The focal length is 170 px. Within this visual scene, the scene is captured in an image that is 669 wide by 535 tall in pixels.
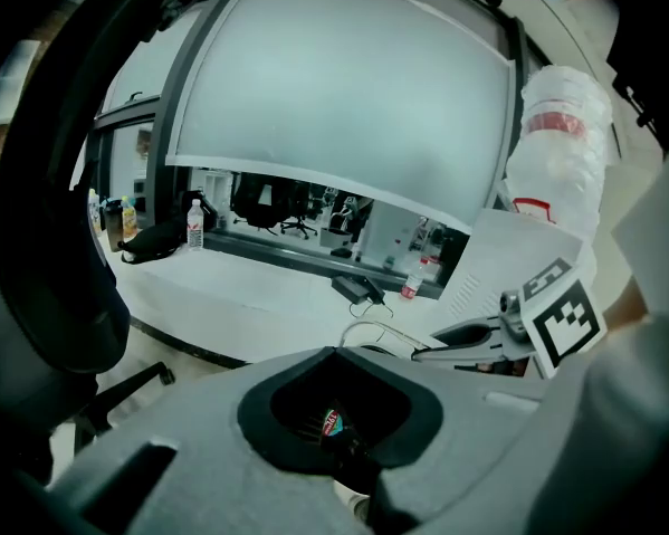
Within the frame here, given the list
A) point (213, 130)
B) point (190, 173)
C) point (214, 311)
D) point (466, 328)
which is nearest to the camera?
point (466, 328)

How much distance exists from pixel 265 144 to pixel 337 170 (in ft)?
1.07

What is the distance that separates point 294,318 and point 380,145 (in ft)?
2.44

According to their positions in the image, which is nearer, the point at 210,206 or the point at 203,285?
the point at 203,285

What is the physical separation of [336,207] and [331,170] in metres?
0.20

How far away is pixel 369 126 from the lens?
1.849 feet

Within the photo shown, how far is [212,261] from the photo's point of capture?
60.1cm

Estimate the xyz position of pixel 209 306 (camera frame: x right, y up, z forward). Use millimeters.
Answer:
(-401, -126, 460)

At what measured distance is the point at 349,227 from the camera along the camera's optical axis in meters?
0.87

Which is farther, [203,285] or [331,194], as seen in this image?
[331,194]

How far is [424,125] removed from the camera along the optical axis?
55.3 centimetres

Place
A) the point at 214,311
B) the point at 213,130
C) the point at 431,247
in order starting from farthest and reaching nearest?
the point at 431,247 > the point at 213,130 > the point at 214,311

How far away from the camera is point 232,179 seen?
2.271 ft

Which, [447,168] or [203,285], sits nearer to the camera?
[203,285]

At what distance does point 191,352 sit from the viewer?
554 millimetres

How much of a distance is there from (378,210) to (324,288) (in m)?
0.49

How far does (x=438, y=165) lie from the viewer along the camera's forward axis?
633 mm

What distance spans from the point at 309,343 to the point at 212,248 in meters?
0.61

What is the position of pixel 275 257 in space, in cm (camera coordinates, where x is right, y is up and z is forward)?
(-26.3, 4.5, 72.1)

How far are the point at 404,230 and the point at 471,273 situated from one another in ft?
1.82

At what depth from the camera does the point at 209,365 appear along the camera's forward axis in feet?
1.85

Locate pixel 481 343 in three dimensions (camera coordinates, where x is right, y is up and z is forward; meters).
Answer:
(0.154, -0.080, 0.133)

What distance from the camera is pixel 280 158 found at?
1.993ft
